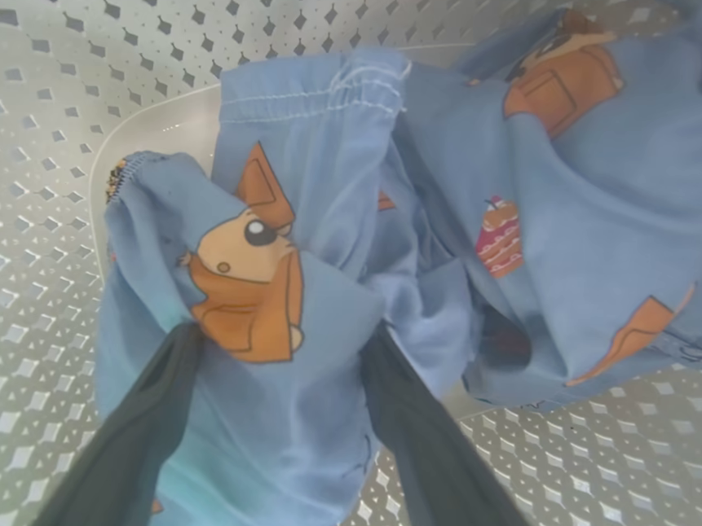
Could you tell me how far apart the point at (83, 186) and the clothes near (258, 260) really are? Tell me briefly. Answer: Somewhere around 9.5 cm.
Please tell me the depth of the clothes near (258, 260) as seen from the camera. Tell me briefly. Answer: Roughly 9.9 cm.
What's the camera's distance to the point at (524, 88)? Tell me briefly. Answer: Depth: 11.5 cm.
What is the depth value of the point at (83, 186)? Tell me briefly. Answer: It's about 14.3 cm away.
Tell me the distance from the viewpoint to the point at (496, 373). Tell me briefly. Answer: 14.1 cm from the camera.
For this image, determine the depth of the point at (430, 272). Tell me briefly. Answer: Close to 11.7 cm.
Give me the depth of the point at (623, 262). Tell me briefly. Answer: It's 11.2 cm away.
